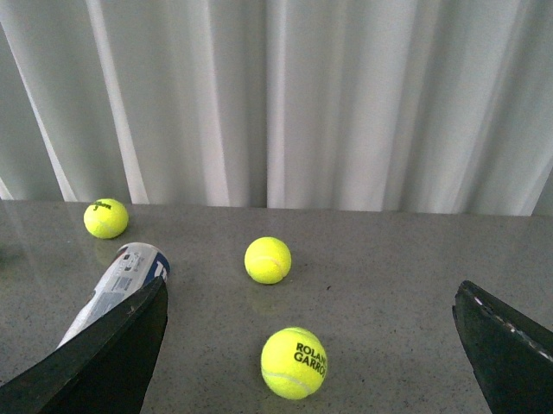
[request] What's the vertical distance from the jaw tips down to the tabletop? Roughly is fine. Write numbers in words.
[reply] Eleven inches.
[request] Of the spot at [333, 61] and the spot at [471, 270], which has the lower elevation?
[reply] The spot at [471, 270].
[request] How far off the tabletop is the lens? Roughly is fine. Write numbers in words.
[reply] Fourteen inches.
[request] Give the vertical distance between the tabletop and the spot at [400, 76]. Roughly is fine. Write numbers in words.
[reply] Ten inches.
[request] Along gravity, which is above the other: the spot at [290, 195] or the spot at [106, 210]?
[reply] The spot at [106, 210].
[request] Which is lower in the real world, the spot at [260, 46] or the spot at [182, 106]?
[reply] The spot at [182, 106].
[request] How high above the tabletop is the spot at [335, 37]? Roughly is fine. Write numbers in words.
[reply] Thirteen inches.
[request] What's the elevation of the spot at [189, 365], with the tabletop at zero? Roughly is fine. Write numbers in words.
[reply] Zero inches.
